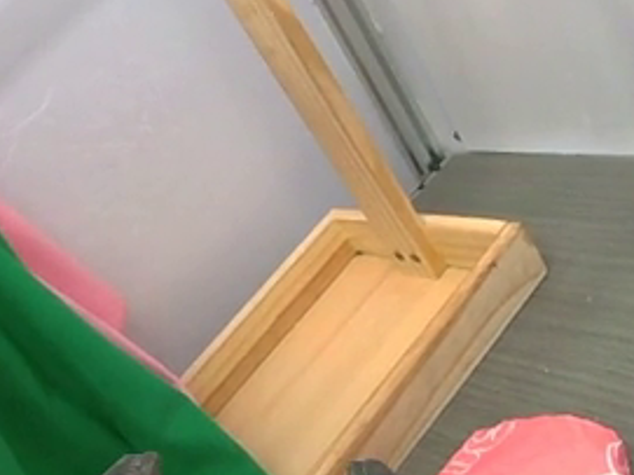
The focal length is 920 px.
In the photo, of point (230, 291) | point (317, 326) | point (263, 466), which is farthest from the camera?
point (230, 291)

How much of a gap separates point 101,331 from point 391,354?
0.238 metres

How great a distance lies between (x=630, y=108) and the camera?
80.4cm

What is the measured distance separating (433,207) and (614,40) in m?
0.232

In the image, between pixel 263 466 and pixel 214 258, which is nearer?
pixel 263 466

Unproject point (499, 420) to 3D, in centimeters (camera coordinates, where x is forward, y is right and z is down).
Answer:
(65.1, 13.0, 13.0)

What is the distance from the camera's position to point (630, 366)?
628 mm

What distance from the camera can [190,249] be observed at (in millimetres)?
874

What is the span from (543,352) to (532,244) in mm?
94

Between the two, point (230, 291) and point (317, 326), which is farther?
point (230, 291)

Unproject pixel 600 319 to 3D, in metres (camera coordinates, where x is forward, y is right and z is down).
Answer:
(0.682, 0.206, 0.061)

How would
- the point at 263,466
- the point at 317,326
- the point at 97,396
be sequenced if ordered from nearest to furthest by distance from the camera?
1. the point at 97,396
2. the point at 263,466
3. the point at 317,326

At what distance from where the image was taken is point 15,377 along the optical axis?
2.017ft

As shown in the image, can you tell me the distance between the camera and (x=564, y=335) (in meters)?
0.687

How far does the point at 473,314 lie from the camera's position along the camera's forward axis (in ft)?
2.305

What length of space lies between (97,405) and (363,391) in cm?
21.8

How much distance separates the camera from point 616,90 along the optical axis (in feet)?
2.626

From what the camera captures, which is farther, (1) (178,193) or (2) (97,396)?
(1) (178,193)

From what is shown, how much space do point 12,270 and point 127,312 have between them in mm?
232

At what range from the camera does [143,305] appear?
849 mm

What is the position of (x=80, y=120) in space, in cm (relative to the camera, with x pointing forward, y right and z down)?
(80.0, -20.4, -9.9)

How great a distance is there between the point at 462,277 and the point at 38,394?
35.9 centimetres

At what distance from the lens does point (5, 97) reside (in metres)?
0.759
